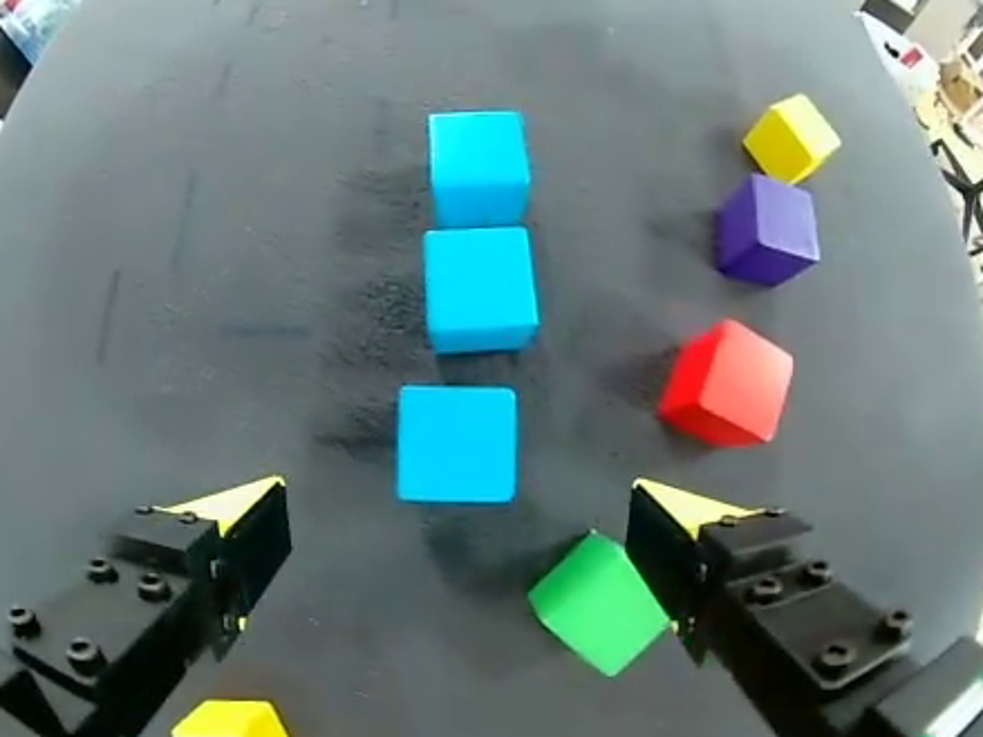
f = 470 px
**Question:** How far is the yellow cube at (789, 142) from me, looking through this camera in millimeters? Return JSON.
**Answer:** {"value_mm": 156}

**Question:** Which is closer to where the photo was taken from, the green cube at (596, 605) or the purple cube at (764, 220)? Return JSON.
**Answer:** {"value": "green cube"}

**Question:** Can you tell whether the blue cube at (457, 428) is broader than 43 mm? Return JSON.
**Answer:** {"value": false}

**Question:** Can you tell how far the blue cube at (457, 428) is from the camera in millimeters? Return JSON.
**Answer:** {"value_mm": 119}

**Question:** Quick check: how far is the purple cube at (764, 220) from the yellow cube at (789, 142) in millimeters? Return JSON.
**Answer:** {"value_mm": 58}

